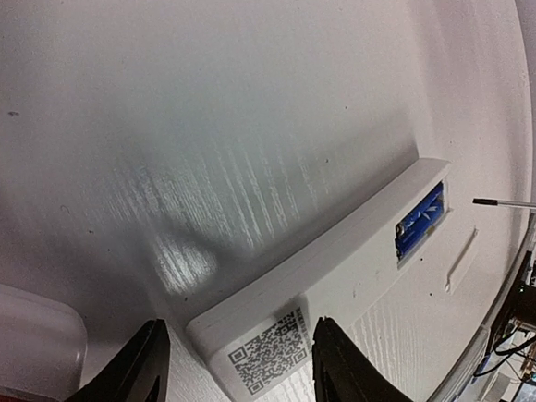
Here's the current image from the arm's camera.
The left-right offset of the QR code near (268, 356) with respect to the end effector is 1.0 cm to the right.
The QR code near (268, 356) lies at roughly 9.1 cm from the camera.
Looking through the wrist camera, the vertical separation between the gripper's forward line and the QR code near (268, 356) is 0.5 cm down.
